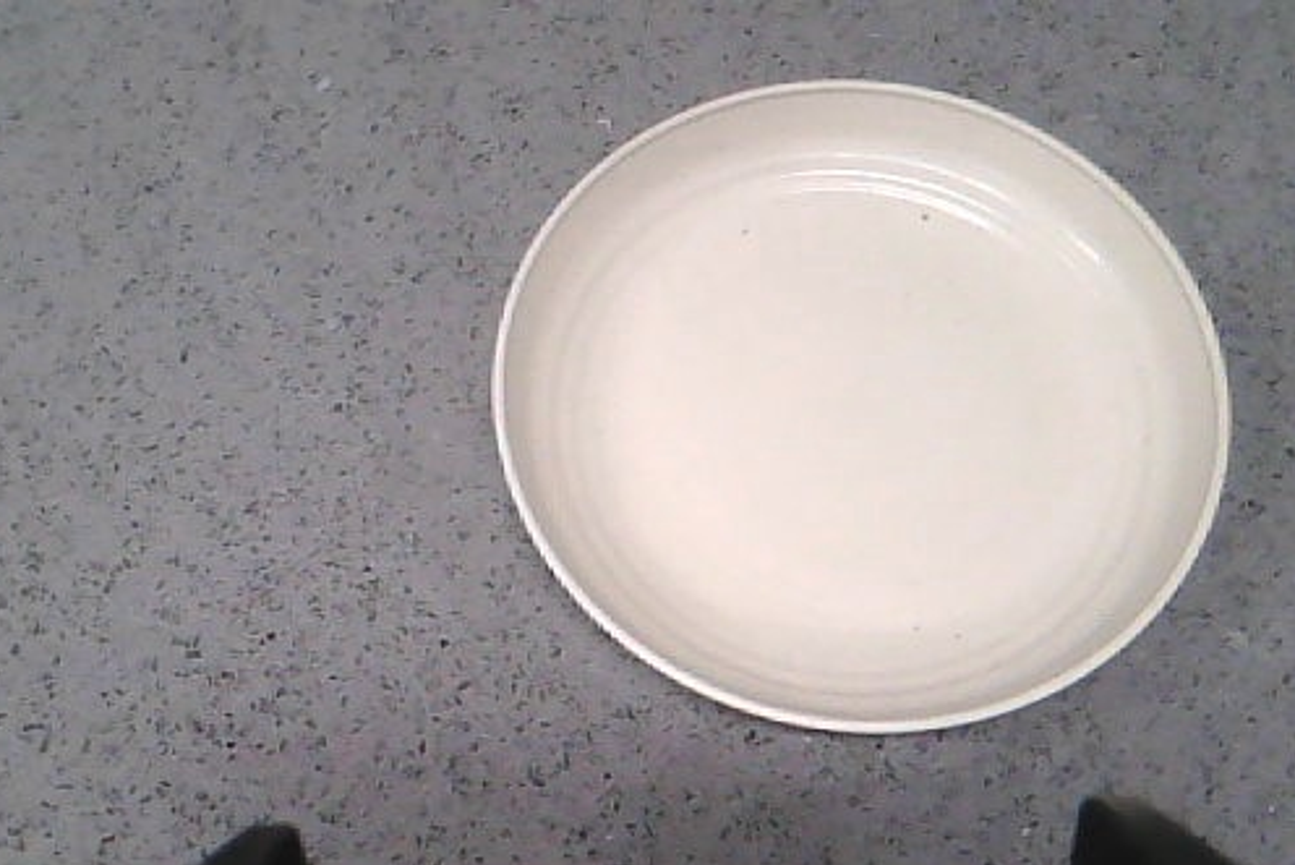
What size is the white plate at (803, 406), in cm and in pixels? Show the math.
Real span ~ 19.3 cm
Edge pixels: (494, 406), (1228, 406)
Span in the image = 1228 - 494 = 734 px
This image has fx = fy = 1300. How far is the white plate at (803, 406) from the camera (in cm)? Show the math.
Depth = focal length * real span / span in the image = 1300 * 19.3 / 734 = 34.2 cm
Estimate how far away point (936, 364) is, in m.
0.370
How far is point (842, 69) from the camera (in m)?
0.418
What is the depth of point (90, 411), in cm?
37.3
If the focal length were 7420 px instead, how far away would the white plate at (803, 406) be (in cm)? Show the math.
Depth = focal length * real span / span in the image = 7420 * 19.3 / 734 = 195.1 cm
